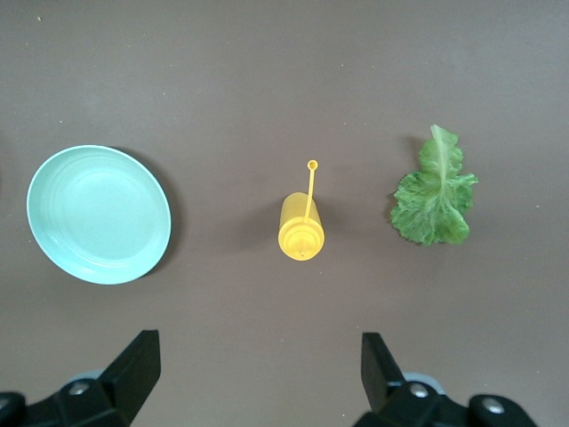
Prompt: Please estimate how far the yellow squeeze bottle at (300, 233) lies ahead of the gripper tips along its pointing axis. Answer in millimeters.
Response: 182 millimeters

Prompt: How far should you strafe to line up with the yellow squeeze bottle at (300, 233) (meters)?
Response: Right: 0.027 meters

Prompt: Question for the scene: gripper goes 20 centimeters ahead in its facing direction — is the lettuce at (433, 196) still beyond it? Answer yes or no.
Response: Yes

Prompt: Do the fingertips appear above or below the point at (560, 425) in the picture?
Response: Above

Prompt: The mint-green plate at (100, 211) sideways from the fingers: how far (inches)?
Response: Left: 10.0 inches

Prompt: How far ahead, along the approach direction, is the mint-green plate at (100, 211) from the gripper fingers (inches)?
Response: 13.1 inches

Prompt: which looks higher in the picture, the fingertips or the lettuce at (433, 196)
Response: The lettuce at (433, 196)

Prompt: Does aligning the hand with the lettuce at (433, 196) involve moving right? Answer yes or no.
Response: Yes

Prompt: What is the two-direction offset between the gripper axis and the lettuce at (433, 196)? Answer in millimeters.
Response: Right: 213 millimeters and up: 50 millimeters

